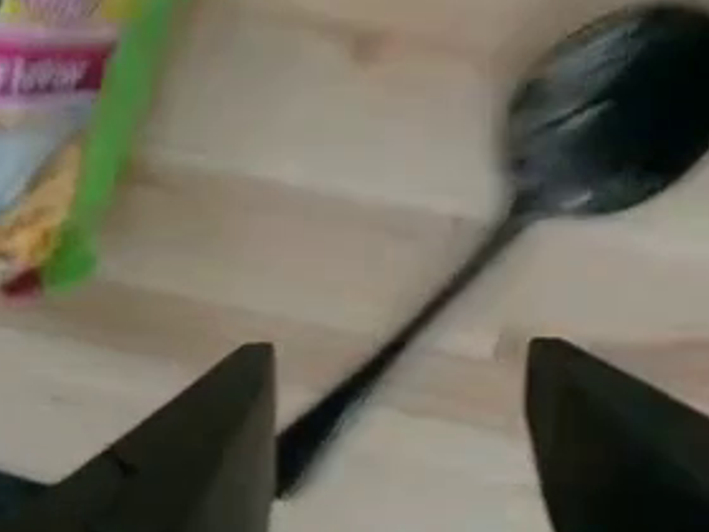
- what's the real distance the black spoon at (x=611, y=112) to the surface at (x=386, y=64)
- 5.8 centimeters
- What's nearer the camera in this picture, the black spoon at (x=611, y=112) or the surface at (x=408, y=312)?
- the black spoon at (x=611, y=112)
- Measure the straight-line distance from the surface at (x=495, y=234) to the surface at (x=657, y=333).
- 5.3 centimeters
- is the surface at (x=679, y=107) behind the surface at (x=657, y=333) depth-wise
True or false?
- false
- How far is the surface at (x=386, y=64) from me, looking through this camera?
- 21.1 centimeters
- how far is the surface at (x=545, y=211) from the surface at (x=679, y=107) in real life
- 4.4 centimeters
- Give me the depth of the surface at (x=127, y=160).
- 24.0 centimeters
- How far away does the surface at (x=495, y=234) sit from the point where this was shot?
- 22.5 centimeters
